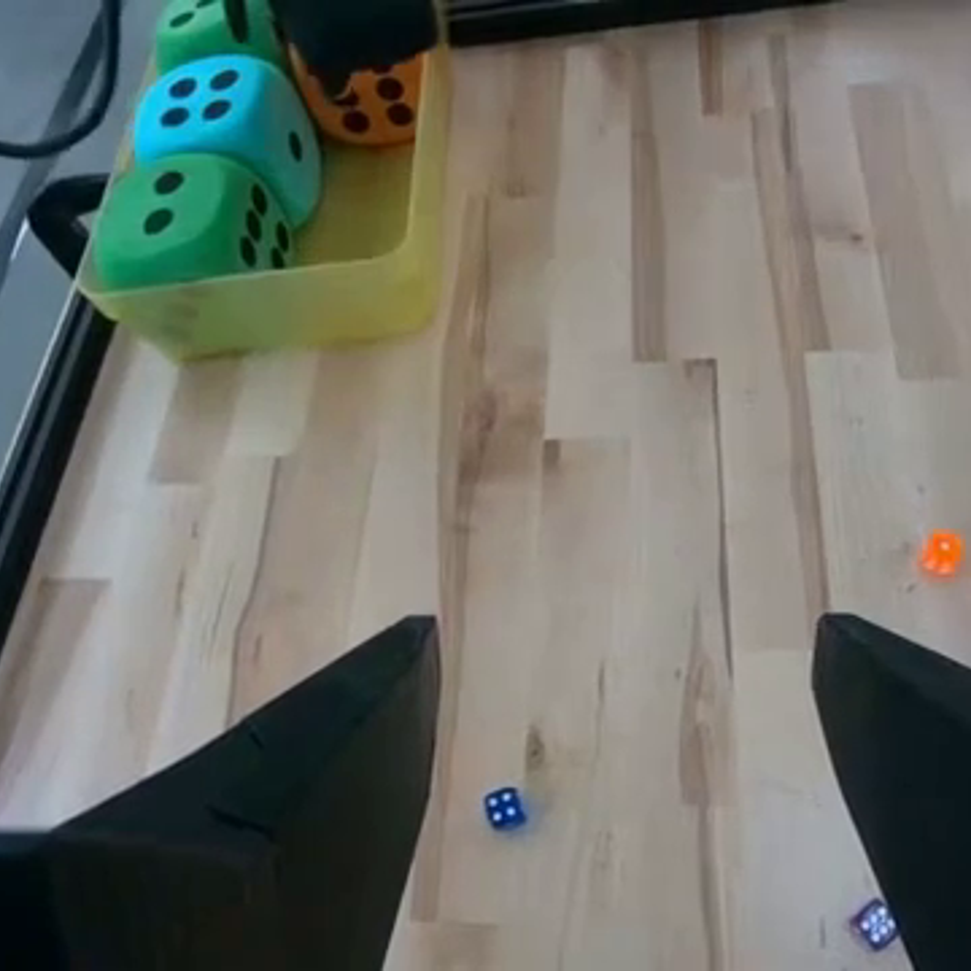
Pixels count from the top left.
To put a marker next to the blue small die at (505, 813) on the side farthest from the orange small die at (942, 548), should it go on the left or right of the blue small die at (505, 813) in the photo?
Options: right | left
left
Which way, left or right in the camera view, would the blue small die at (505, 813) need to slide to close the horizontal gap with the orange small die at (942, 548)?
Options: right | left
right
